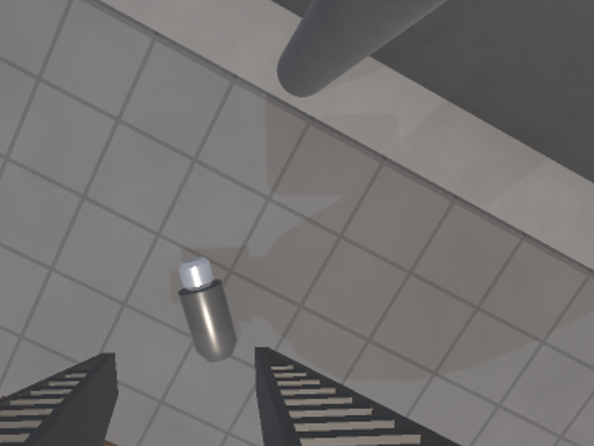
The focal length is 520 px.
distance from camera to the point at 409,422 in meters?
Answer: about 0.081 metres
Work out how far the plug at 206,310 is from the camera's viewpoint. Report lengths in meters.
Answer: about 0.238 metres
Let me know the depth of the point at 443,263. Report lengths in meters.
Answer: about 0.275 metres
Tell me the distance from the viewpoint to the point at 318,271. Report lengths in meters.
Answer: about 0.267 metres
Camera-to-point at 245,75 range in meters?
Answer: about 0.918 metres
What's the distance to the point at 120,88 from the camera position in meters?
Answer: about 0.242 metres
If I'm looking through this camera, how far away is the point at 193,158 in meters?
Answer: about 0.251 metres
